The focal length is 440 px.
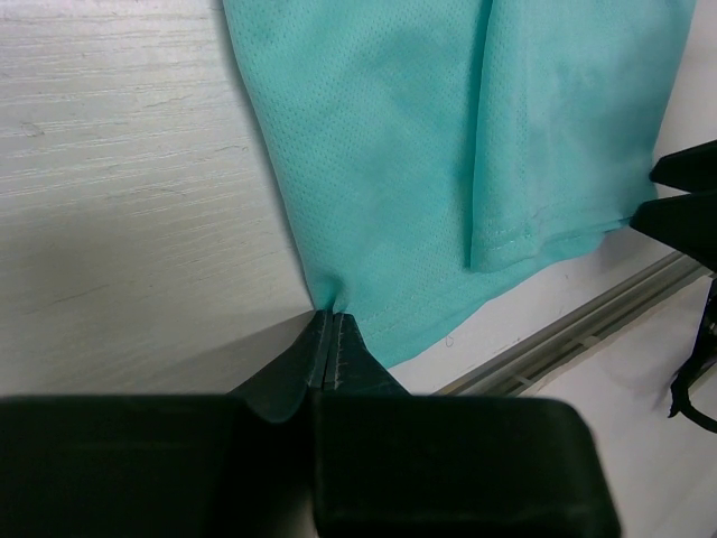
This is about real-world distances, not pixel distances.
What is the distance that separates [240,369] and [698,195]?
20.7 centimetres

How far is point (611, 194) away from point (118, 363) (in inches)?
9.03

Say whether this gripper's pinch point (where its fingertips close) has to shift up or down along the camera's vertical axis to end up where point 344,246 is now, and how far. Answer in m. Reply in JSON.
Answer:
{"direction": "up", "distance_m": 0.026}

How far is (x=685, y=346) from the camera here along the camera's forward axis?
367 millimetres

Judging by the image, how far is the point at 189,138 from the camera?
4.34 inches

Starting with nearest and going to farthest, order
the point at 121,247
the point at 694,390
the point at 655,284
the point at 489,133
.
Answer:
the point at 121,247 → the point at 489,133 → the point at 655,284 → the point at 694,390

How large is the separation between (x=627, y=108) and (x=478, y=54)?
10.5 centimetres

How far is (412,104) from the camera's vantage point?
14.5 centimetres

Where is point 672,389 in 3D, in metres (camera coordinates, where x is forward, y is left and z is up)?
(0.371, -0.276, -0.099)

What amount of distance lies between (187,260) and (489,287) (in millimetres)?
128

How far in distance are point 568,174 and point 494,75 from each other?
0.246 feet

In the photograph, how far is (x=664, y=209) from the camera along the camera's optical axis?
203 mm

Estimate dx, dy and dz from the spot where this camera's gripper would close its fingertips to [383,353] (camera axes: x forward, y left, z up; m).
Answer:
(0.020, -0.018, -0.014)

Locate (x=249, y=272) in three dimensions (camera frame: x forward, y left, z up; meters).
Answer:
(0.131, 0.030, 0.000)

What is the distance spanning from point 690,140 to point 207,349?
29.0 cm

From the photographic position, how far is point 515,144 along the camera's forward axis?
163mm

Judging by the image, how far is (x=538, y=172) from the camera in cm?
18.6

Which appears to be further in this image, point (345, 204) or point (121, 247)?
point (345, 204)

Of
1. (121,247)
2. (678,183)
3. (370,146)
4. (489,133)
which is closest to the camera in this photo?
(121,247)

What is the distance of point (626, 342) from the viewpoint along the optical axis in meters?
0.296

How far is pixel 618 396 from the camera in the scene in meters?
0.319

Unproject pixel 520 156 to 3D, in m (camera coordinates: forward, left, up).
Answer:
(0.169, -0.066, 0.045)

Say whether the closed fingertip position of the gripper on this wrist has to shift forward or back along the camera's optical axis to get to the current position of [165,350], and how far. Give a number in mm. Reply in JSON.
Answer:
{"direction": "back", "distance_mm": 25}

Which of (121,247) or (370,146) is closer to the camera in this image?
(121,247)

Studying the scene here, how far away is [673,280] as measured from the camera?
0.318 m

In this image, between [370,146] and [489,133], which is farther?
[489,133]

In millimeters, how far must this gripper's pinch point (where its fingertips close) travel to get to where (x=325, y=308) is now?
6
